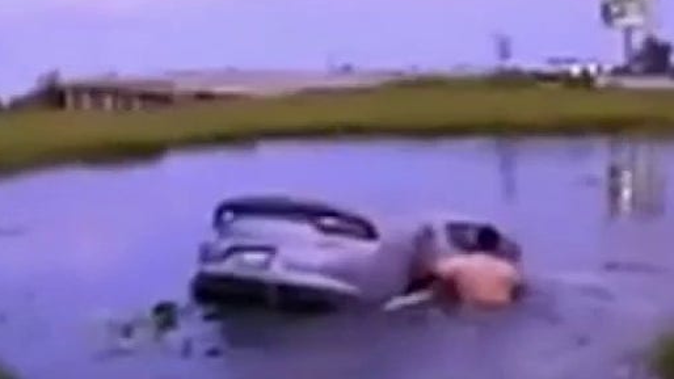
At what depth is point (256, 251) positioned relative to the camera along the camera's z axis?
15.1 m

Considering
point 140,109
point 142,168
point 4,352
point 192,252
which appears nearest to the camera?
point 4,352

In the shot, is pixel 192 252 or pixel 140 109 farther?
pixel 140 109

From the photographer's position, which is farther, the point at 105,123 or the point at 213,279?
the point at 105,123

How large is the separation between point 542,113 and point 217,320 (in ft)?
43.4

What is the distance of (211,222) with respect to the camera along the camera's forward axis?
58.1 ft

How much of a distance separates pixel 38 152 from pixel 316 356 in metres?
14.4

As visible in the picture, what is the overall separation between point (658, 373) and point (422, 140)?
1604 cm

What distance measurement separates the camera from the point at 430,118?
91.8ft

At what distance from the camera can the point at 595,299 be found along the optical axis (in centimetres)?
1505

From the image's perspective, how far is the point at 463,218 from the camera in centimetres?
1727

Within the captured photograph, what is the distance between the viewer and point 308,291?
47.4 feet

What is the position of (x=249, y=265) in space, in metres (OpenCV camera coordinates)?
(-0.61, 0.53, 14.79)

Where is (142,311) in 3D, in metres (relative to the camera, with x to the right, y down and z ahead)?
(-1.35, 0.85, 14.75)

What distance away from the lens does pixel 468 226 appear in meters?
16.4

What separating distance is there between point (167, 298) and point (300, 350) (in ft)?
8.07

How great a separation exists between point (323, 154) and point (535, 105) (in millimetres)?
3151

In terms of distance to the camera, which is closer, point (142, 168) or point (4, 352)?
point (4, 352)

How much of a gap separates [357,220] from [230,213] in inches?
51.0

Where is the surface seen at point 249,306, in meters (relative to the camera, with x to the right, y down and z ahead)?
(-0.60, 0.80, 14.64)

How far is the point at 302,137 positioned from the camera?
28.4 m

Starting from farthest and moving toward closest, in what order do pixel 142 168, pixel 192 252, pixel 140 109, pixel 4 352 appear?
pixel 140 109
pixel 142 168
pixel 192 252
pixel 4 352

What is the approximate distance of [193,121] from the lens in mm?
29112
